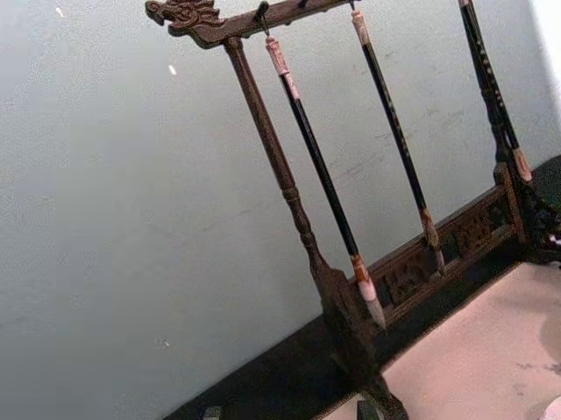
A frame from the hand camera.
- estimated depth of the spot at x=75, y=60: 34.4 centimeters
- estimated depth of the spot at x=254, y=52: 40.1 centimeters
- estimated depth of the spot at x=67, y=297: 37.5 centimeters
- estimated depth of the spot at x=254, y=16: 25.2 centimeters
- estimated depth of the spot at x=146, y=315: 40.6 centimeters
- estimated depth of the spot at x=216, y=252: 42.2 centimeters
